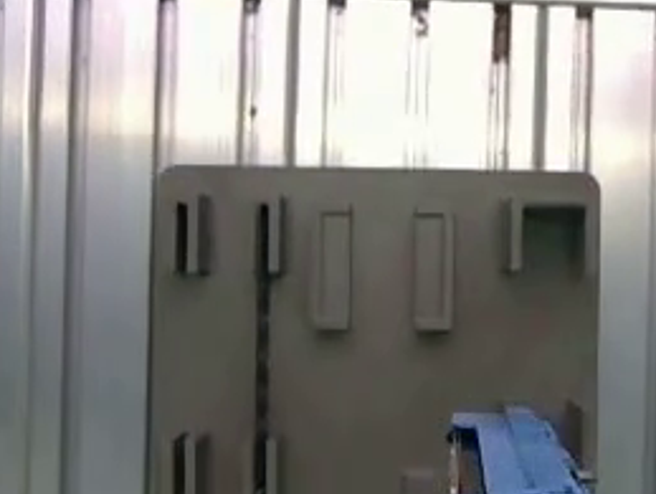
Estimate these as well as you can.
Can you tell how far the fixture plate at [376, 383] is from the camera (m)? 0.473 m.
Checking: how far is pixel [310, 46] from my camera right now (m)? 0.487 m.
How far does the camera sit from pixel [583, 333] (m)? 0.466 m.
